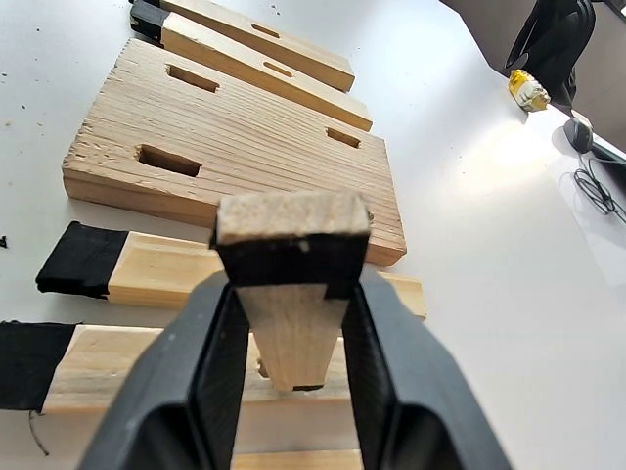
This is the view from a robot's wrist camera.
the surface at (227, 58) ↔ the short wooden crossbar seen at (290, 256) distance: 10.0 inches
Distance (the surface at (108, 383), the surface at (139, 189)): 4.0 inches
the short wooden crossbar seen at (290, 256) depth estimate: 2.7 inches
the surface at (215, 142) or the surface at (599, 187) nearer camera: the surface at (215, 142)
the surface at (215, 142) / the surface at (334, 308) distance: 6.4 inches
